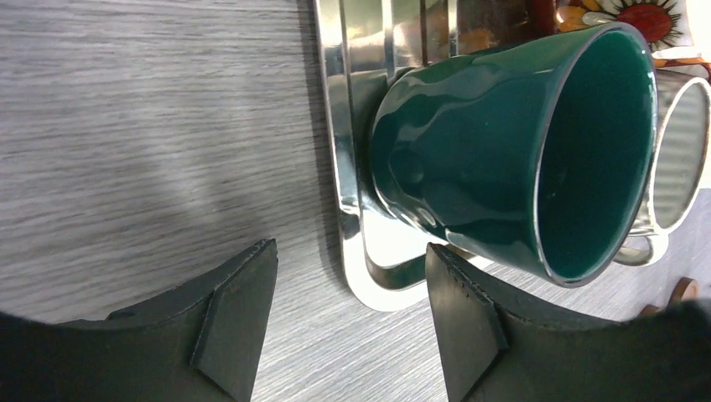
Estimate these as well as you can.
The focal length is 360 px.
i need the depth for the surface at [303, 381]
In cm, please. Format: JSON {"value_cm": 17.1}
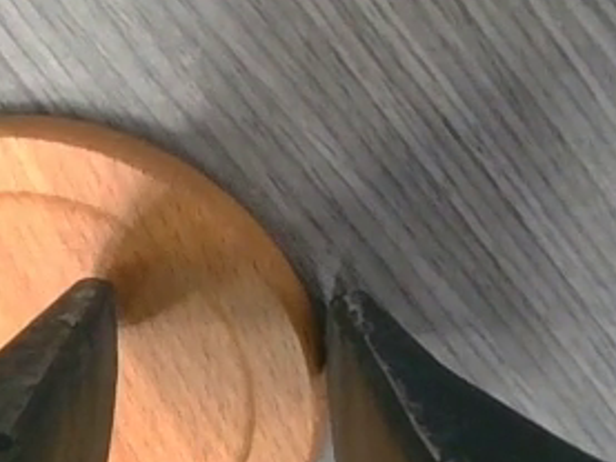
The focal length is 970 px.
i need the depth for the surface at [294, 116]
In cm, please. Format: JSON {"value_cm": 13.9}
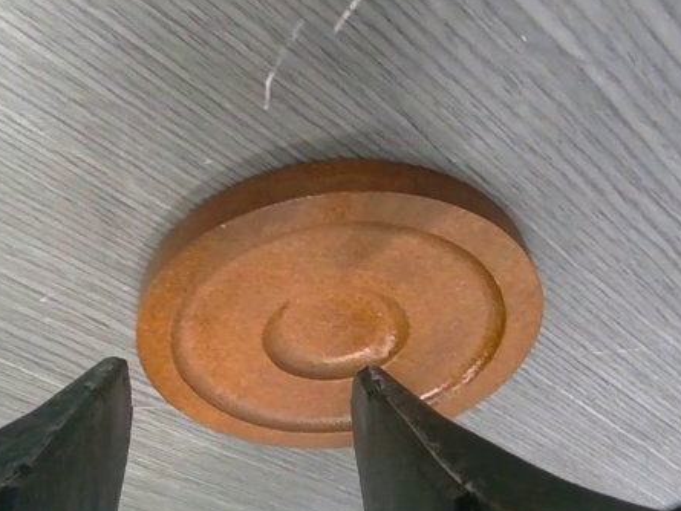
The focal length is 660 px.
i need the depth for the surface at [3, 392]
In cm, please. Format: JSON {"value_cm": 20.5}
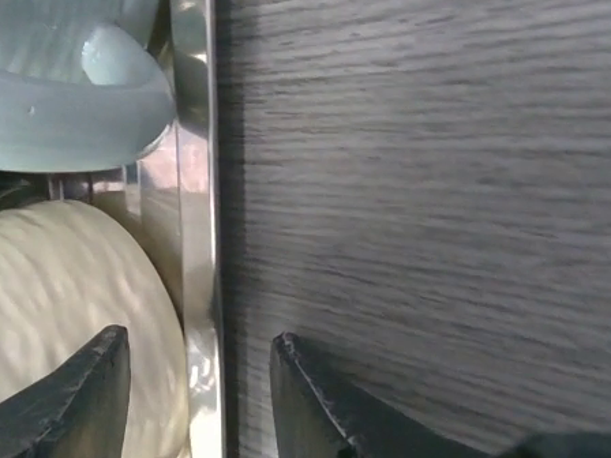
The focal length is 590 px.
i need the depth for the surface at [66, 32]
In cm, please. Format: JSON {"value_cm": 12.7}
